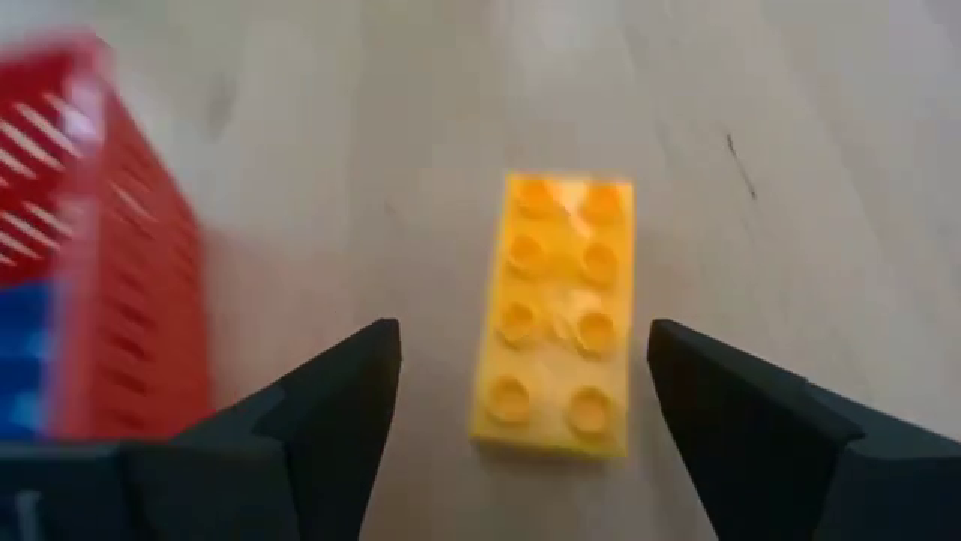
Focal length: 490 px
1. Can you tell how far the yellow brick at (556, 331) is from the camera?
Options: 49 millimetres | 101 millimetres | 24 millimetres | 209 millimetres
101 millimetres
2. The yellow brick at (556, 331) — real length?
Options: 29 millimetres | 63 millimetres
63 millimetres
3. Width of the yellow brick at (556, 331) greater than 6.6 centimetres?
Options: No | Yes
No
